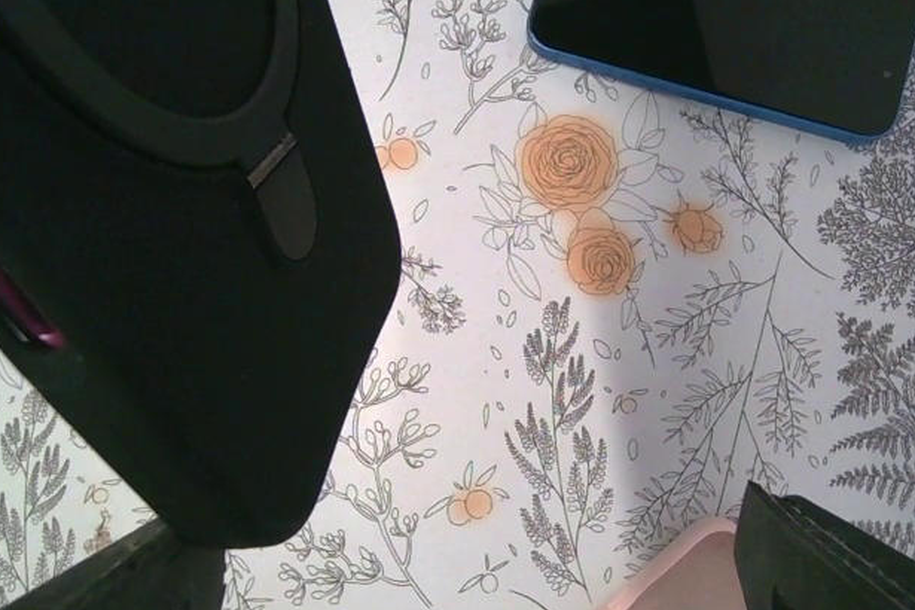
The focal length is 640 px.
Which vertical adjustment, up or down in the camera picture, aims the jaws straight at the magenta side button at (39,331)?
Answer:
up
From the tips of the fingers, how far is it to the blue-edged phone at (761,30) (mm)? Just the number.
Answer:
235
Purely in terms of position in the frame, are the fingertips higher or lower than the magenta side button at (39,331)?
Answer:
lower
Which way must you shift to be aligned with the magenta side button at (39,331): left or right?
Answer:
left
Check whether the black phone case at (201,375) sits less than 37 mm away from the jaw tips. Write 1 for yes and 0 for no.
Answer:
0
